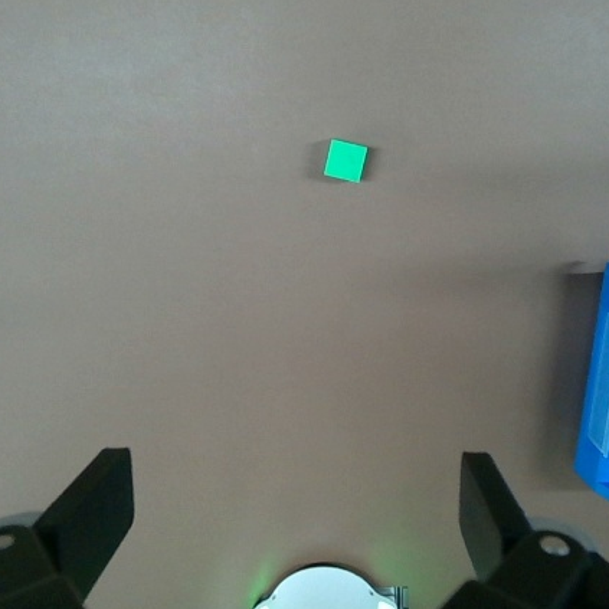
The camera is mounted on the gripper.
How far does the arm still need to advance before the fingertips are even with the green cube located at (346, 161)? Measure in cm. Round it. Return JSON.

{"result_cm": 40}

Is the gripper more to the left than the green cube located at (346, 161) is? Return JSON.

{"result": true}

